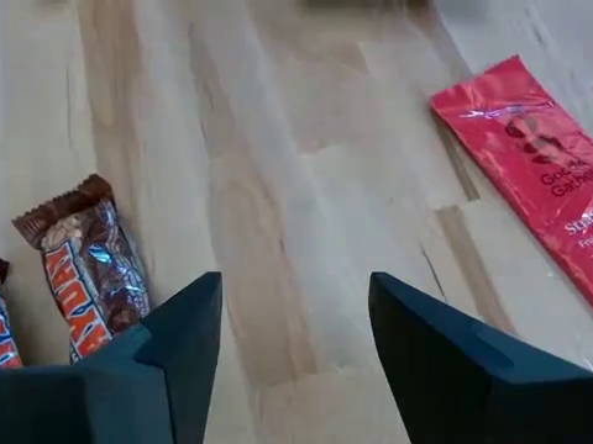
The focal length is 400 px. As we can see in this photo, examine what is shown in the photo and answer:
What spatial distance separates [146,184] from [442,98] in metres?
0.137

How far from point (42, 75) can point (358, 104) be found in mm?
159

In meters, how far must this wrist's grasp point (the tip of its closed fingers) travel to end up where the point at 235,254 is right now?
0.057

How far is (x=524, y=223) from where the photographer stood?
16.4cm

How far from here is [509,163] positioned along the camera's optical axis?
0.171m

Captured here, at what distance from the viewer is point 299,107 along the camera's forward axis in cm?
18.4

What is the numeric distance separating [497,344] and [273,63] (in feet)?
0.539

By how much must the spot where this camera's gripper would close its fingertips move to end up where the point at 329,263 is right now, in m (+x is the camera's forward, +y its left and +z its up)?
(0.049, -0.010, 0.003)

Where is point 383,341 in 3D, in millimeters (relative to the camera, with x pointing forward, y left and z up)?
(96, -20, -28)

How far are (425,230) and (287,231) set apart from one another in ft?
0.181

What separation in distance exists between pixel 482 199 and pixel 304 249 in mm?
75

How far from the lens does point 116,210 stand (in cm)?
15.5

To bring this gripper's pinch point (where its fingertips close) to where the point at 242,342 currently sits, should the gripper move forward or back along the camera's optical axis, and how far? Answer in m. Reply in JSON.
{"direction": "forward", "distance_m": 0.038}

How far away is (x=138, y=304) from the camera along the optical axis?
0.450ft

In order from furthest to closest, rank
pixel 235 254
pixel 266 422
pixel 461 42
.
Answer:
pixel 461 42 > pixel 235 254 > pixel 266 422

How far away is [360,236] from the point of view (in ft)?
0.533

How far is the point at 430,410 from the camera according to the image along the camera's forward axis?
7.6cm

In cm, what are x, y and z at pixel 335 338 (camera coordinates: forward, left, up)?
(14.8, -1.4, -4.3)

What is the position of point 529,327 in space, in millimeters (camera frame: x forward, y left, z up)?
(150, -84, -38)

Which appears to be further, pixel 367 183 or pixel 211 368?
pixel 367 183

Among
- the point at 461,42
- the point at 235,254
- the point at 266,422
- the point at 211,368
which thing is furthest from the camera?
the point at 461,42

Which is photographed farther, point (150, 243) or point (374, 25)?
point (374, 25)

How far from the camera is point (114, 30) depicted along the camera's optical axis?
203mm

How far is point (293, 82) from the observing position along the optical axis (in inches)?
7.43

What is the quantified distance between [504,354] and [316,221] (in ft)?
0.343

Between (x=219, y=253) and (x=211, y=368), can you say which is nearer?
(x=211, y=368)

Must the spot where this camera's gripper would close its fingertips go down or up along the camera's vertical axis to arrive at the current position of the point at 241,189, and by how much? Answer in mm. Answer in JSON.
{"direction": "up", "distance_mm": 33}
